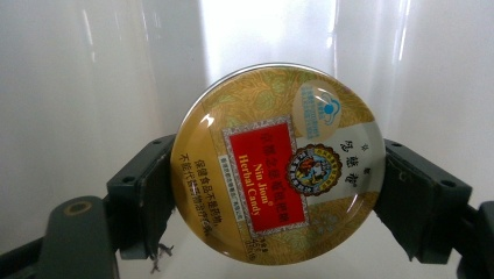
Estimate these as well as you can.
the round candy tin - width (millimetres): 69
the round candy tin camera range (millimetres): 78
